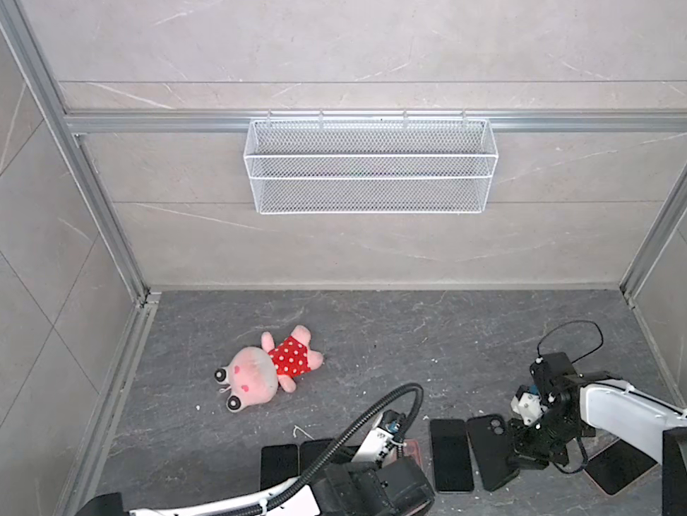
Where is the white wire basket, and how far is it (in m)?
(385, 172), 1.026 m
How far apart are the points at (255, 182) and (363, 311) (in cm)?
40.7
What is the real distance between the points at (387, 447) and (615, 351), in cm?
69.4
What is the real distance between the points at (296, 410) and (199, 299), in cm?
39.8
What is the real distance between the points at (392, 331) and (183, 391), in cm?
46.0
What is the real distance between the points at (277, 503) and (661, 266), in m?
1.08
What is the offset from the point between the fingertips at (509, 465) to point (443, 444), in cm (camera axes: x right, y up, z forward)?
-11.3, 2.7, 4.5
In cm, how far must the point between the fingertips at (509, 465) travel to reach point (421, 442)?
16.2
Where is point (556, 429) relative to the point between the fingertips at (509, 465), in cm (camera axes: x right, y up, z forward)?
3.2, 9.2, -14.3
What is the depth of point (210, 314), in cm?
118.2
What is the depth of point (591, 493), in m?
0.92
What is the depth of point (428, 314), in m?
1.19
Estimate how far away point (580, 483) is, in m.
0.93
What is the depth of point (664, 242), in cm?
113.9
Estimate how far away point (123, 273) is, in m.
1.19
